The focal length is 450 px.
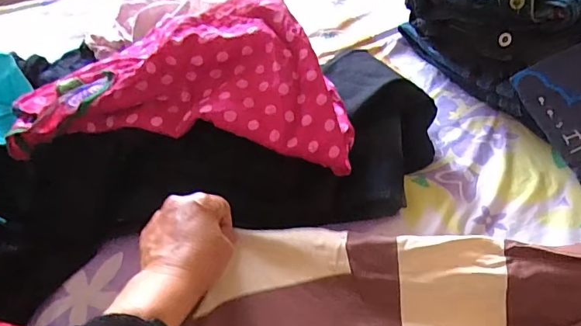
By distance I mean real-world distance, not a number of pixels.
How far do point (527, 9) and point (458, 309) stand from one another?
0.404 m

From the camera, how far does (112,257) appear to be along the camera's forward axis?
54.9 centimetres

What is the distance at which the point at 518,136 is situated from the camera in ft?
1.981

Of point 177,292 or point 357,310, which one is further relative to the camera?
point 357,310

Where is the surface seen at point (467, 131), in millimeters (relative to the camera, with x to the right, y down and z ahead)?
(251, -45, 629)

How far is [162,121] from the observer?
1.810ft

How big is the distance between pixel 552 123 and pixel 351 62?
0.295 meters

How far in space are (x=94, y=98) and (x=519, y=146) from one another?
533mm

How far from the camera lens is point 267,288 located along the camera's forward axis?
436 millimetres

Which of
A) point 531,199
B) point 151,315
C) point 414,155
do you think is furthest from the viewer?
point 414,155

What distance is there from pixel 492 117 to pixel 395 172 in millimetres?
197

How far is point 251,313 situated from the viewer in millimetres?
422

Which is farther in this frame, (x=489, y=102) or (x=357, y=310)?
(x=489, y=102)

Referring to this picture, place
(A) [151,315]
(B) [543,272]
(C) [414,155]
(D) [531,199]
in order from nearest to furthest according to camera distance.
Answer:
(A) [151,315] → (B) [543,272] → (D) [531,199] → (C) [414,155]

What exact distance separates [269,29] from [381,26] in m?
0.366

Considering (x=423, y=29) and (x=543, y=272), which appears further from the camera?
(x=423, y=29)

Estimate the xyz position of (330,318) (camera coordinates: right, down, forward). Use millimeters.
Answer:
(37, 144, 415)

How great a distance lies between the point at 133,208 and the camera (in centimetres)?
55.3

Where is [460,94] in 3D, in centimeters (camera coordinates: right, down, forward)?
(26.2, -10.6, 68.4)

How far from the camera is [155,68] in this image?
1.772 ft

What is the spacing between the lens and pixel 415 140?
0.599 meters

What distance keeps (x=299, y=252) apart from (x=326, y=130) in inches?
5.66

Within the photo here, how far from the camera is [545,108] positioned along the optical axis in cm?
56.0
